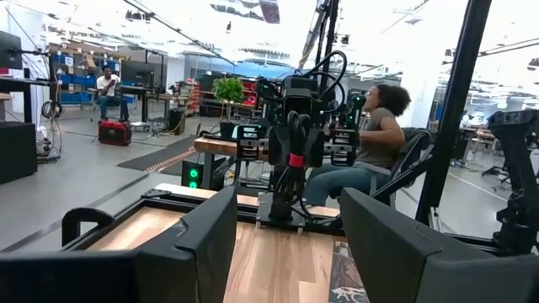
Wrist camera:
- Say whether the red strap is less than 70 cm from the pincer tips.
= Yes
